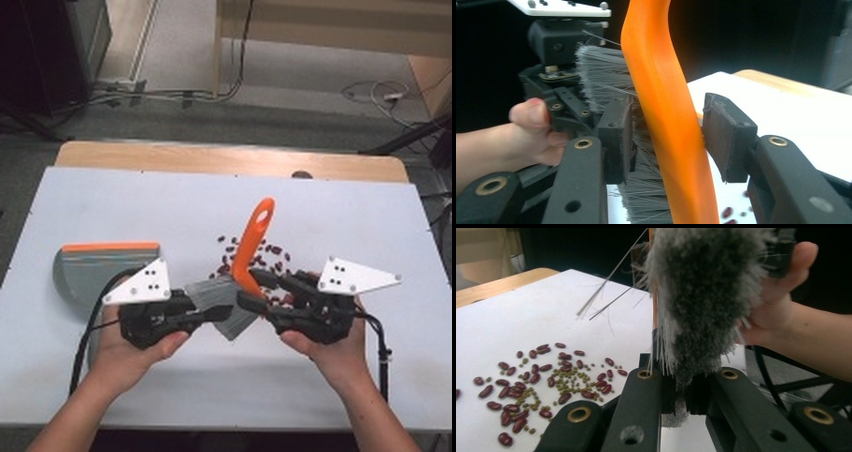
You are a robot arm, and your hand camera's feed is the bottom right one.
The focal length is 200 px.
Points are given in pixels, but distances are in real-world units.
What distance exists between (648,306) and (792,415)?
436 mm

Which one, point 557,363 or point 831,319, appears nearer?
point 831,319

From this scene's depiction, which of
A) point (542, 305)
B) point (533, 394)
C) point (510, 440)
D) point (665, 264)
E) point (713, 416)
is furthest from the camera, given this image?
point (542, 305)

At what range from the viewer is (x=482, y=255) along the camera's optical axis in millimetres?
1303

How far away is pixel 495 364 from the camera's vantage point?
265mm

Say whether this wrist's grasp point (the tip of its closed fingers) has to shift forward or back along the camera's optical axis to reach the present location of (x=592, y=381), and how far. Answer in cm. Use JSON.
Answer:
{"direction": "forward", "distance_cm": 15.8}

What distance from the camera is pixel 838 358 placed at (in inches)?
9.34

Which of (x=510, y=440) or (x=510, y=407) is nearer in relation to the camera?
(x=510, y=440)

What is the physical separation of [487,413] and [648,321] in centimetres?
29.7

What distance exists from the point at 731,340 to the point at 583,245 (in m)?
1.098

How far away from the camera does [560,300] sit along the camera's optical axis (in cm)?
43.3

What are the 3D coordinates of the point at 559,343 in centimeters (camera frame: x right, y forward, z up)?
(-14.8, 31.5, -0.5)

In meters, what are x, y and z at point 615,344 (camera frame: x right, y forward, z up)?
(-0.066, 0.344, -0.007)

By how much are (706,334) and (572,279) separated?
0.550m

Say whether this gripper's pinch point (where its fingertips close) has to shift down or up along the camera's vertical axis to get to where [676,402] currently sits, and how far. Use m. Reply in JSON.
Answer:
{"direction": "down", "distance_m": 0.025}

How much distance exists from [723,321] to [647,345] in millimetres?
297

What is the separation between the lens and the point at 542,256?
1225 millimetres

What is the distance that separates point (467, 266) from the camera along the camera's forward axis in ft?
4.147

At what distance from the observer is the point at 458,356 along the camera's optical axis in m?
0.265

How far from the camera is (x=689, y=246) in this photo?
0.050m

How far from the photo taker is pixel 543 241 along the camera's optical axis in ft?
3.780

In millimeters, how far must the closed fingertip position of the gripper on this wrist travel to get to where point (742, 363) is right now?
288

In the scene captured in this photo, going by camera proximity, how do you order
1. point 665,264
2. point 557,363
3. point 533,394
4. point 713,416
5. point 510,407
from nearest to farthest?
point 665,264, point 713,416, point 510,407, point 533,394, point 557,363

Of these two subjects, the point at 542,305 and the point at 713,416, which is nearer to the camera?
the point at 713,416

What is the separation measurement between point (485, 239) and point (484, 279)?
0.259m

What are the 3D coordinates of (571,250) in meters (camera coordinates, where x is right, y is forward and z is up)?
(-0.435, 1.060, 0.470)

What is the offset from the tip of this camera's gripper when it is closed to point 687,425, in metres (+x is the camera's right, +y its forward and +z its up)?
(0.029, 0.129, -0.100)
